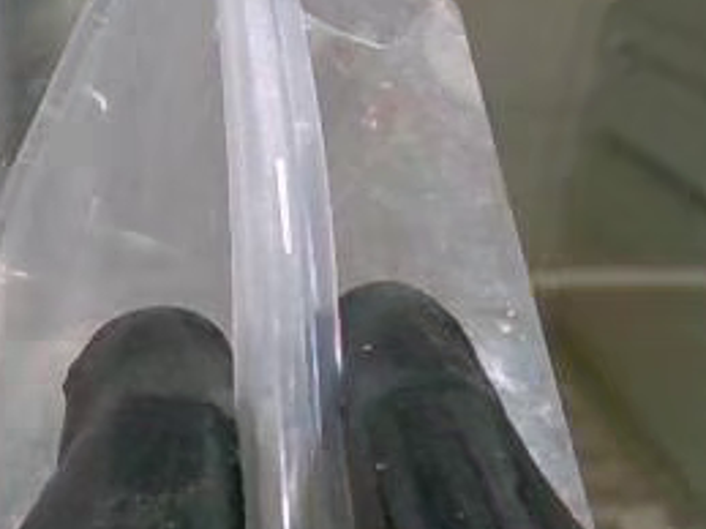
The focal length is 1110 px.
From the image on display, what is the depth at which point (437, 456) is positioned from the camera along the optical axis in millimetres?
69

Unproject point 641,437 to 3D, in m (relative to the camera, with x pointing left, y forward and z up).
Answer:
(-0.181, 0.734, -0.111)

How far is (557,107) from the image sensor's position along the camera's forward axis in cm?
78.8

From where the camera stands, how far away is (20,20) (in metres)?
0.354

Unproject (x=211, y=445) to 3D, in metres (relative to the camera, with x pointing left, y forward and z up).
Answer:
(0.009, 0.070, -0.012)

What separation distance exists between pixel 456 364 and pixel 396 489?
0.59 inches

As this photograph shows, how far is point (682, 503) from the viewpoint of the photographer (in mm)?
685

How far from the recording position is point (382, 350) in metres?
0.082

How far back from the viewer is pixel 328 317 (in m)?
0.087

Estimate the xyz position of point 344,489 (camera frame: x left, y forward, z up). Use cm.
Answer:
(0.1, 7.7, -1.6)

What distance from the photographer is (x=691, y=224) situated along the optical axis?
70.4 cm

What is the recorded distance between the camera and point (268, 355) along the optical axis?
8.2 centimetres

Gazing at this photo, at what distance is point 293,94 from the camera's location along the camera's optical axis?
10.2cm
